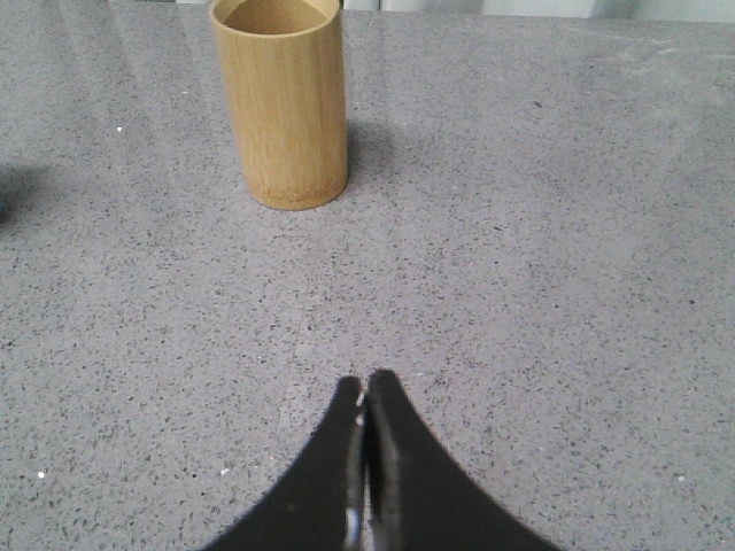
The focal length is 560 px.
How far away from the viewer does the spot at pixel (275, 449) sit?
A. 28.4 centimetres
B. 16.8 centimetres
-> A. 28.4 centimetres
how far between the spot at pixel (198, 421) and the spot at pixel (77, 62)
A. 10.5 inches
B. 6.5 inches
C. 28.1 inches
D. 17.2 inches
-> D. 17.2 inches
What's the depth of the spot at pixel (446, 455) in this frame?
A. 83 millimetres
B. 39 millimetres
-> A. 83 millimetres
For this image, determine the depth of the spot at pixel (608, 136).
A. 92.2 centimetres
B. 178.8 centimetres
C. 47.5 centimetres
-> C. 47.5 centimetres
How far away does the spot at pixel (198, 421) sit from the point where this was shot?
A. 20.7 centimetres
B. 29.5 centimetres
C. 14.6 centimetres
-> B. 29.5 centimetres
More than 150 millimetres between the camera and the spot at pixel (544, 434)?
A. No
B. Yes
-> B. Yes
